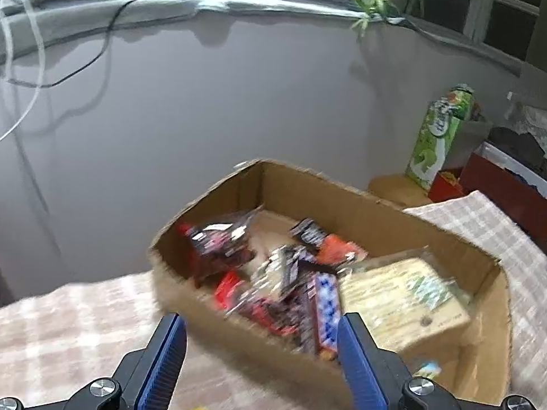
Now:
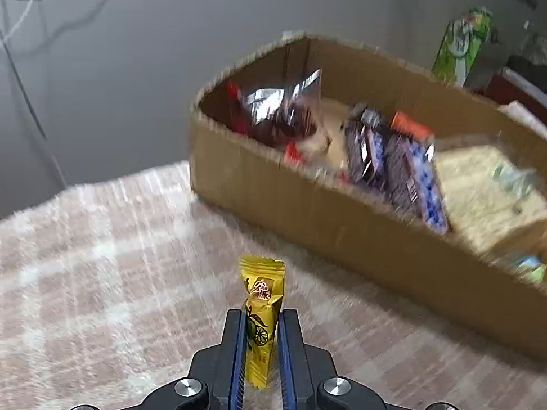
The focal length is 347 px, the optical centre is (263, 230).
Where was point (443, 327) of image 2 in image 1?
out of view
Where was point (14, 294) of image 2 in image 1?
[22, 363]
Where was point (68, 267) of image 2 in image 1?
[62, 350]
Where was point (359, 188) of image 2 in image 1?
[272, 310]
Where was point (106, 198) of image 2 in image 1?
[92, 298]
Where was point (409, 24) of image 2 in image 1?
[389, 108]
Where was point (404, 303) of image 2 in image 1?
[309, 397]
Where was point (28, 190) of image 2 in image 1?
[31, 255]
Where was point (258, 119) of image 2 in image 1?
[202, 252]
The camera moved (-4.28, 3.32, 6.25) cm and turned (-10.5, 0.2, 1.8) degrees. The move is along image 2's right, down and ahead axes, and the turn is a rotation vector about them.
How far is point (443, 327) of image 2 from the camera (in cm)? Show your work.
In image 1: out of view, so can't triangulate
Estimated depth ~ 16.9 cm
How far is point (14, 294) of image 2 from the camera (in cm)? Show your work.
In image 1: (22, 363)
Lens distortion: too large to triangulate
Estimated depth ~ 15.2 cm
